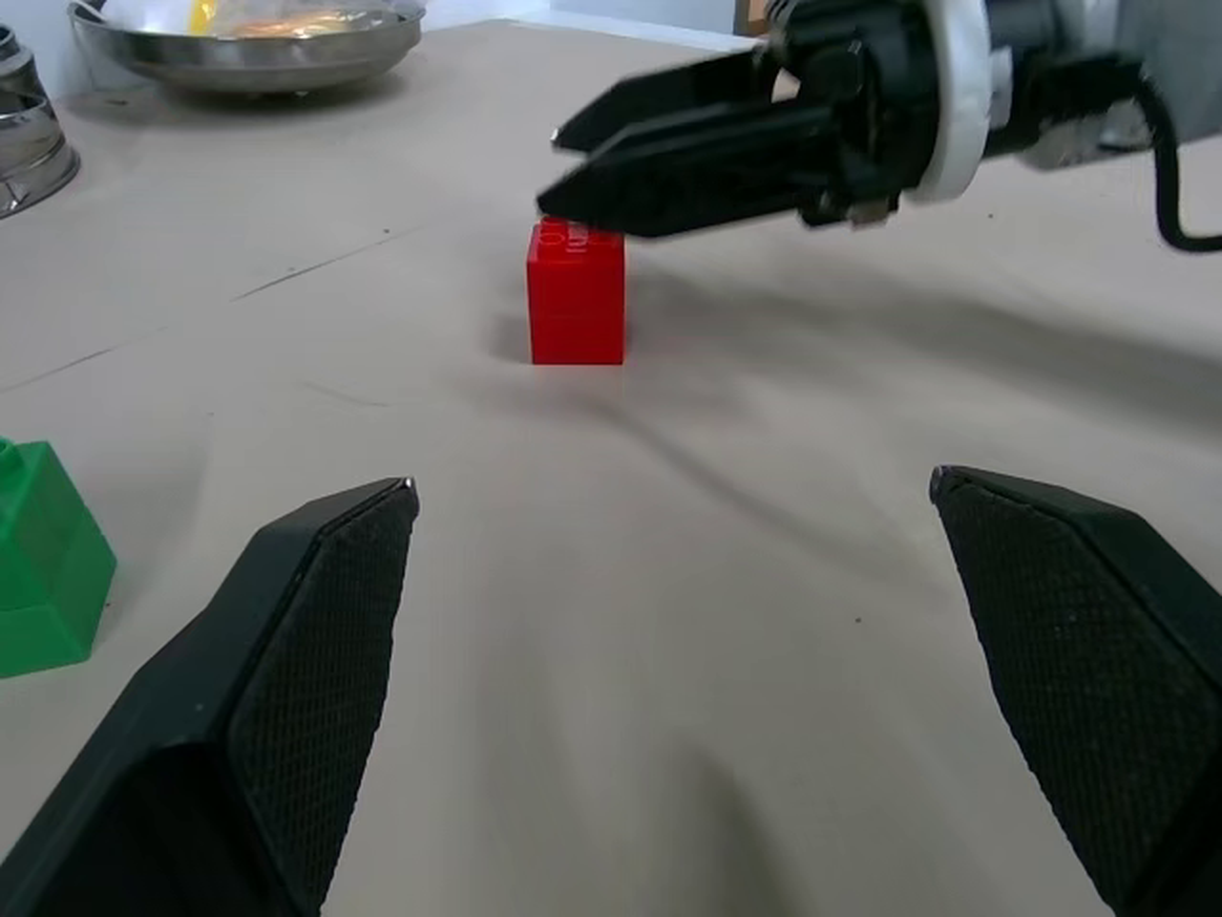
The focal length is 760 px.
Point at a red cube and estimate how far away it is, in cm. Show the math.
Pixel: (575, 293)
Edges: (527, 292), (625, 292)
Size in pixels = 625 - 527 = 98 px
Real size ≈ 3.1 cm
Depth = focal length * real size / size in pixels = 760 * 3.1 / 98 = 24.0 cm
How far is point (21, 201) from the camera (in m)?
0.36
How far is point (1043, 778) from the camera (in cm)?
7.8
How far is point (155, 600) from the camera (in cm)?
18.0
